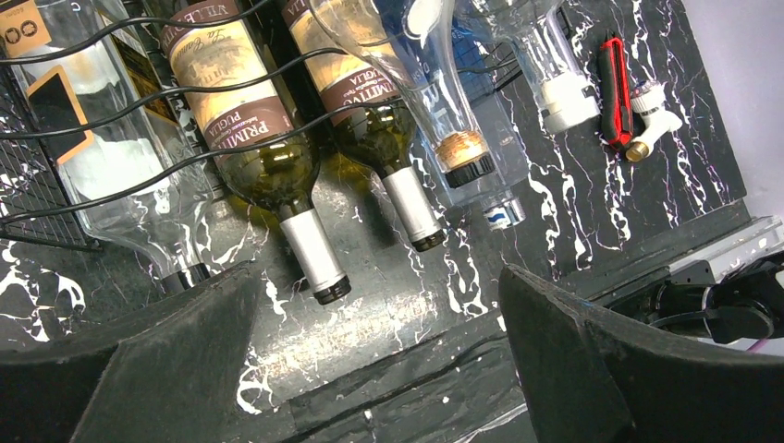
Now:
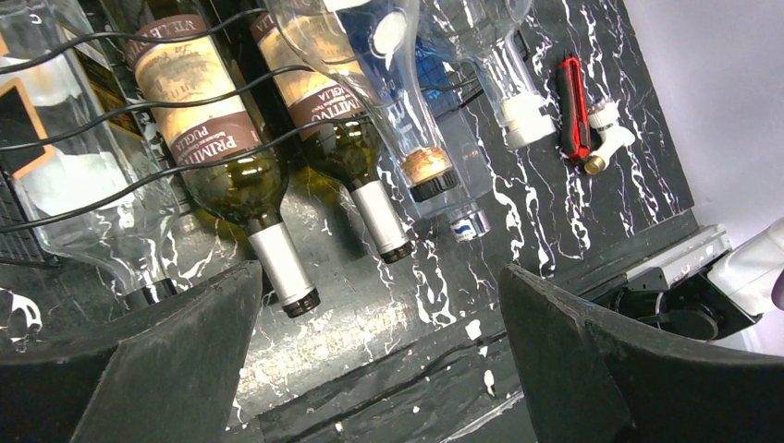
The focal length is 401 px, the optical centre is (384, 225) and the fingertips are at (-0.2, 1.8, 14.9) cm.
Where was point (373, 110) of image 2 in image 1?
[407, 92]
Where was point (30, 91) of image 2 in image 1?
[71, 79]
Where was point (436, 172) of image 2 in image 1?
[472, 156]
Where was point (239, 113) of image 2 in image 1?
[271, 98]
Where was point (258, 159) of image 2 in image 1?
[290, 144]
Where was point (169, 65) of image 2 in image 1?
[203, 50]
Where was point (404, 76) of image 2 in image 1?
[440, 56]
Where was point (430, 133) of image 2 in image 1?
[466, 116]
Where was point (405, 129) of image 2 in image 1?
[439, 113]
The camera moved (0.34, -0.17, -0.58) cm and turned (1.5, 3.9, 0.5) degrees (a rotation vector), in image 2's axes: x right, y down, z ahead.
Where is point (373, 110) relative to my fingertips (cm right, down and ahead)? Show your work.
Match in image 1: (407, 92)
Lens distortion: small
With the camera's turn undone = (407, 92) rotated by (-1.5, -3.9, -0.5) degrees = (378, 104)
Shift in y = 104 - 110 = -6 px, too small to triangulate
Estimated depth: about 23.9 cm
Right of the camera = (x - centre x) * depth / focal length = (373 - 384) * 23.9 / 401 = -0.7 cm
Down from the camera = (y - centre y) * depth / focal length = (110 - 225) * 23.9 / 401 = -6.9 cm
Offset = (right, down, depth) - fingertips = (-0.7, -6.9, 23.9) - (-0.2, 1.8, 14.9) = (-0.5, -8.7, 9.0) cm
Between the fingers? no
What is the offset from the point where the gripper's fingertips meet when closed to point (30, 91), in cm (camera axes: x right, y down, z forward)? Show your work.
Match in image 1: (71, 79)
Lens distortion: small
With the camera's turn undone = (71, 79) rotated by (-1.5, -3.9, -0.5) degrees = (27, 86)
Shift in y = 86 - 91 = -5 px, too small to triangulate
Estimated depth: about 23.1 cm
Right of the camera: about -20.8 cm
Down from the camera: about -7.8 cm
Offset = (right, down, depth) - fingertips = (-20.8, -7.8, 23.1) - (-0.2, 1.8, 14.9) = (-20.6, -9.6, 8.2) cm
Between the fingers? no
